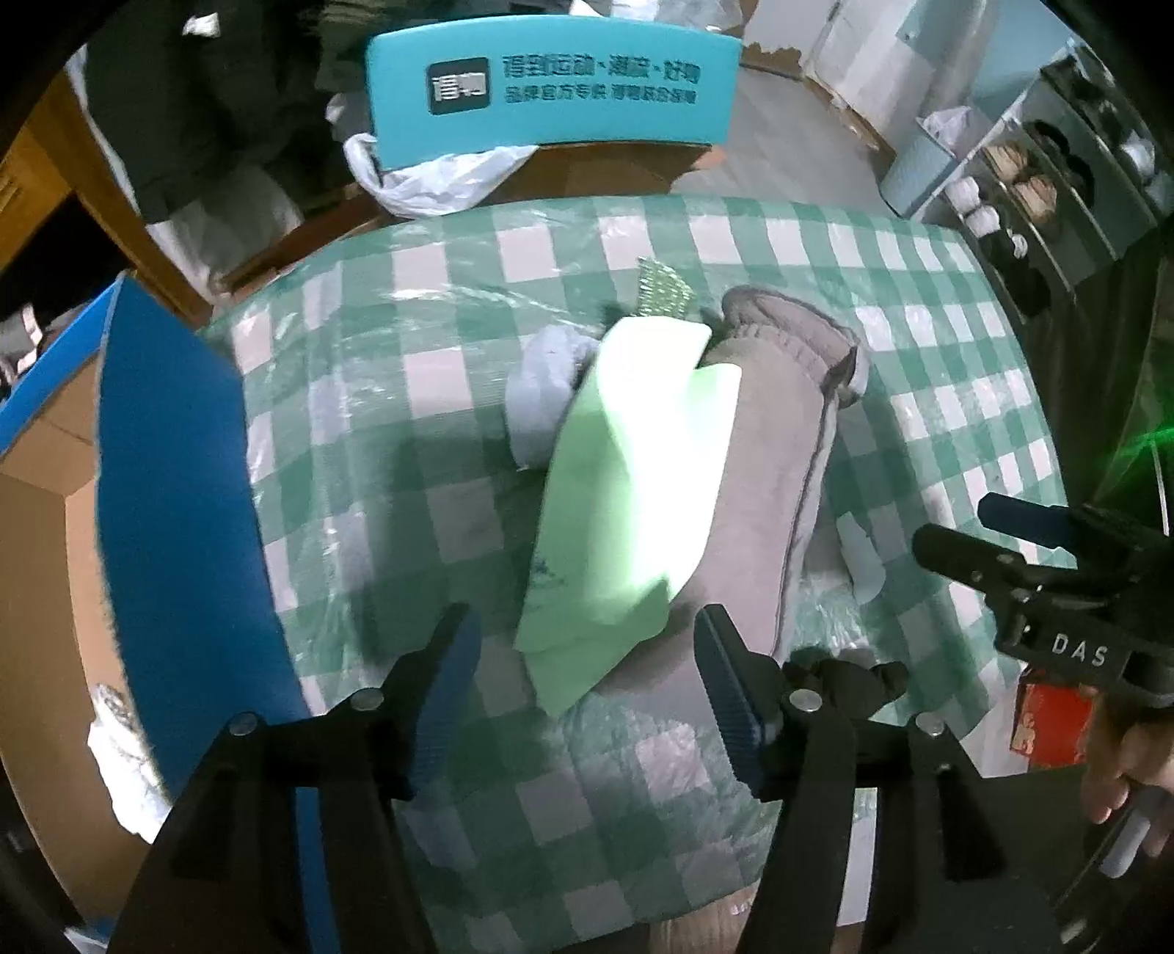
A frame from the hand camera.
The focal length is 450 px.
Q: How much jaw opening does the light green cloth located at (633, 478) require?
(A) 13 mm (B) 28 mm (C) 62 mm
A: C
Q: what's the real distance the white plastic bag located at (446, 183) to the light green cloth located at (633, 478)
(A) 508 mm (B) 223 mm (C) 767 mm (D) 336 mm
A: D
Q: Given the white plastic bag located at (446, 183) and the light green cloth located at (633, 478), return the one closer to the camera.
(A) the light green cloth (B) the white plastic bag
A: A
